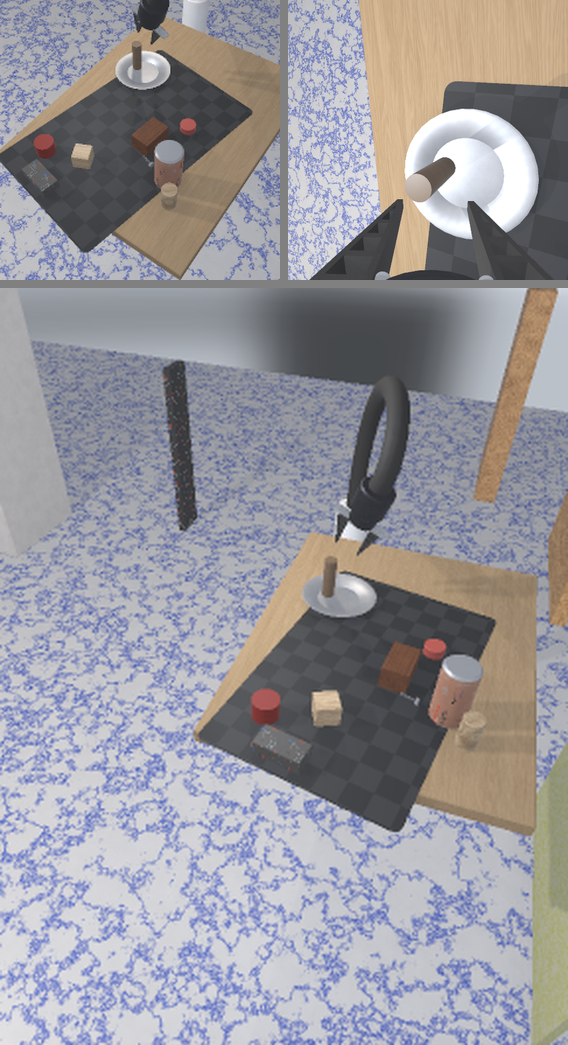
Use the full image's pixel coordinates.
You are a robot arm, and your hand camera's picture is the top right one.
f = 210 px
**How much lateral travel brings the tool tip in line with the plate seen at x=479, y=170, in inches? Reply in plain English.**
The lateral offset of the plate seen at x=479, y=170 from the gripper fingertips is 2.2 in to the right.

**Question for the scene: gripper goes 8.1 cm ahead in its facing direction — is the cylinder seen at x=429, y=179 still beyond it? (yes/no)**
No

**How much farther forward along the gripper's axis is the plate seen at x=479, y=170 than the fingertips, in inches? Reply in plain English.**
Along where the gripper points, the separation between its tips and the plate seen at x=479, y=170 is 4.3 in.

